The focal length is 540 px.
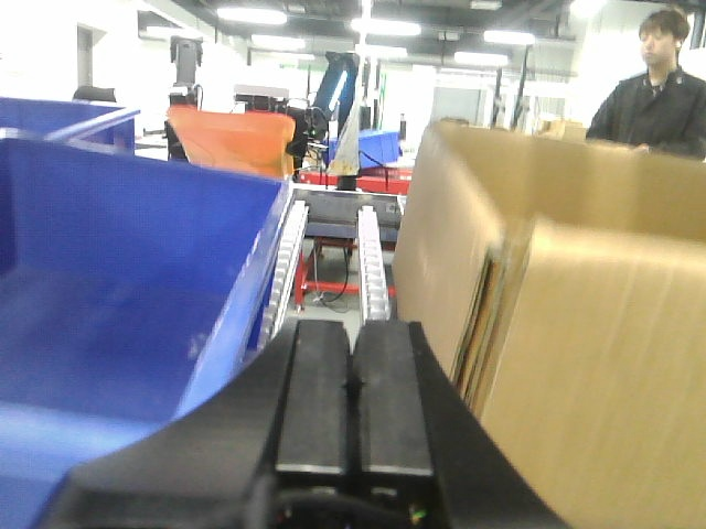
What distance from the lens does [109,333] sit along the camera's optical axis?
568 mm

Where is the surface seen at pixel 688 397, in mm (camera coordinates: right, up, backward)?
(162, -73, -254)

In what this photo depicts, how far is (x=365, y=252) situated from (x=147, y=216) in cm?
30.8

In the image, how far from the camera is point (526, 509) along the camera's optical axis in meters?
0.063

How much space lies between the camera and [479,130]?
53.5cm

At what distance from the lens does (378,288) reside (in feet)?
2.244

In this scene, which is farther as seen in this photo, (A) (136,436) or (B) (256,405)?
(A) (136,436)

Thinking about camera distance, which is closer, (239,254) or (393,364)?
(393,364)

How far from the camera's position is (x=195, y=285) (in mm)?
674

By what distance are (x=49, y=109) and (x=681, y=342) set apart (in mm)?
1124

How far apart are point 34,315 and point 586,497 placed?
0.539 m

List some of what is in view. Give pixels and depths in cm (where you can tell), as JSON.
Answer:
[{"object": "man", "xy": [651, 77]}, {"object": "blue bin", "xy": [121, 297], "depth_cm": 64.1}]

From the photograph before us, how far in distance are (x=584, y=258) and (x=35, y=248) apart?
25.32 inches

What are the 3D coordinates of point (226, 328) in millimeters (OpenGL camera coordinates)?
(-59, -47, -286)

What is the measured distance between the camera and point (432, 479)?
0.236 feet

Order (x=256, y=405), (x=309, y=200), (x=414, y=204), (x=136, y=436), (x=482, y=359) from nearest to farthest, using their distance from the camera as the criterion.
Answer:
(x=256, y=405) < (x=136, y=436) < (x=482, y=359) < (x=414, y=204) < (x=309, y=200)

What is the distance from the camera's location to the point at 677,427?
261mm

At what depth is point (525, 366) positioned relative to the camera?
24.9cm
